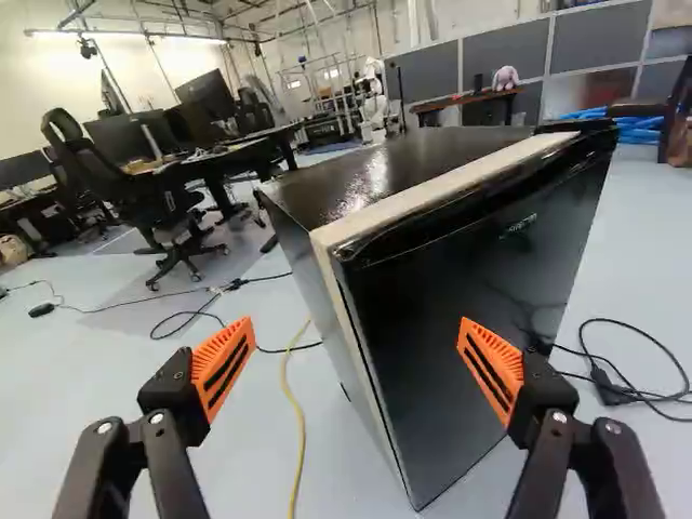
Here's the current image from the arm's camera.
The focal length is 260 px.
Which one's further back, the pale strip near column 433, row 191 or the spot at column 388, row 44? The spot at column 388, row 44 sits farther back.
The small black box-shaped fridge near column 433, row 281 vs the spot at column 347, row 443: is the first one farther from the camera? No
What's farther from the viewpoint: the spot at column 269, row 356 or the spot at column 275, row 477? The spot at column 269, row 356 is the farther one.
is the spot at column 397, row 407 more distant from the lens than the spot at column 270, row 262 No
